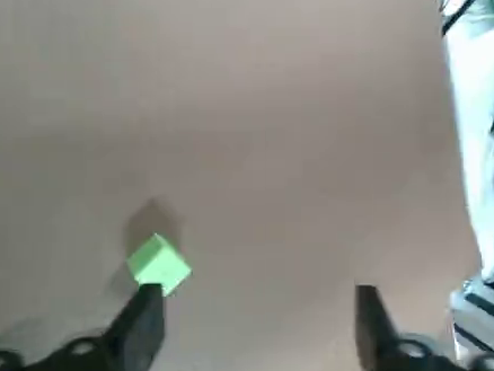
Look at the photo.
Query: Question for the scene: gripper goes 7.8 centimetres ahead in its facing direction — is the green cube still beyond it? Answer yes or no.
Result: no
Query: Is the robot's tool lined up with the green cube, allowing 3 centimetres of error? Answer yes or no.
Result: no
